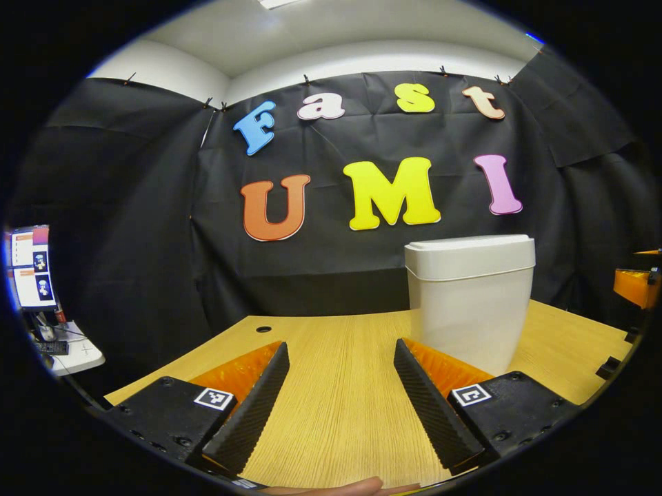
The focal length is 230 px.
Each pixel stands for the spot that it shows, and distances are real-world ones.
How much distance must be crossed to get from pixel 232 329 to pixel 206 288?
25.8 centimetres

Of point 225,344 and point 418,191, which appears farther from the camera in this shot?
point 418,191

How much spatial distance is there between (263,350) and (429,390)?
4.07 inches

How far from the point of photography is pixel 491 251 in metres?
0.22

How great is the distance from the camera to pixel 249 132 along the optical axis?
84.0 cm

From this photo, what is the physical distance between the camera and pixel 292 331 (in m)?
0.61

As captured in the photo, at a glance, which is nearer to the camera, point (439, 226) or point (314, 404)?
point (314, 404)

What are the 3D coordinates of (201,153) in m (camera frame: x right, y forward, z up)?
(-0.606, 0.808, 0.497)

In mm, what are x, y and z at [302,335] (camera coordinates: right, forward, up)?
(-84, 578, -280)

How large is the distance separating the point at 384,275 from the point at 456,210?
39.5 cm

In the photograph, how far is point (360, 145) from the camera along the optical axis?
79.5 cm

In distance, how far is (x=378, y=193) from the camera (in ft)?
2.54

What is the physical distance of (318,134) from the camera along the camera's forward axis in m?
0.82

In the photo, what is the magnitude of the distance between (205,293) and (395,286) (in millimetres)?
745

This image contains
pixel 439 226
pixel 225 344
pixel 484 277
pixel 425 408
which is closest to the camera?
pixel 425 408

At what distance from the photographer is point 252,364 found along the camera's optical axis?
0.351ft

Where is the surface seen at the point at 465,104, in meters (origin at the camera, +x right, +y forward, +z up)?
(0.638, 0.697, 0.810)

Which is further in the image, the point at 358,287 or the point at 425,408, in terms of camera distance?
the point at 358,287

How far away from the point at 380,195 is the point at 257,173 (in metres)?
0.51

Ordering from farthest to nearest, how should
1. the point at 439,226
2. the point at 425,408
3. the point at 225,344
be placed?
the point at 439,226
the point at 225,344
the point at 425,408

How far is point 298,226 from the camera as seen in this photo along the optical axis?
2.610ft

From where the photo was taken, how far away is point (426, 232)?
0.74 meters

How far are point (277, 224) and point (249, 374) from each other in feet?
2.43
